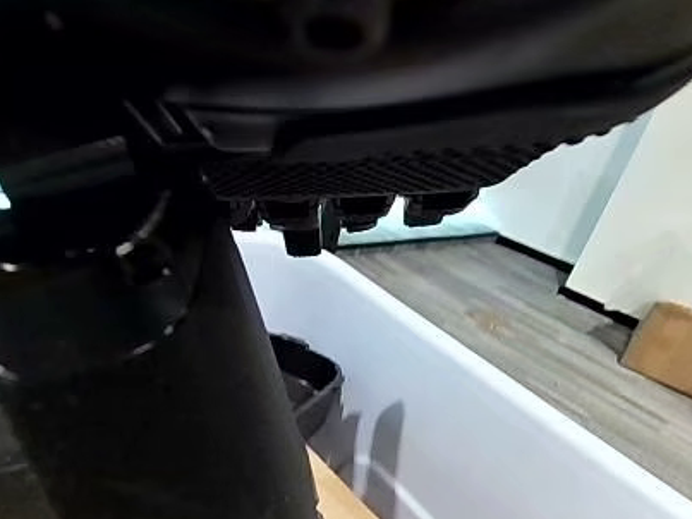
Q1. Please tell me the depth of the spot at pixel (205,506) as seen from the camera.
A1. 6.0 centimetres

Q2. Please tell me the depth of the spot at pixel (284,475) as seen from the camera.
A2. 6.7 centimetres

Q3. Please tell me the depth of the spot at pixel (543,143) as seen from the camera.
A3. 6.7 centimetres

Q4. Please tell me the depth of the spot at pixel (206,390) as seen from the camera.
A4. 6.0 centimetres

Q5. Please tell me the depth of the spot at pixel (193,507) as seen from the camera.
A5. 6.0 centimetres

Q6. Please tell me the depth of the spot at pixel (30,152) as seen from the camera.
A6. 5.7 centimetres

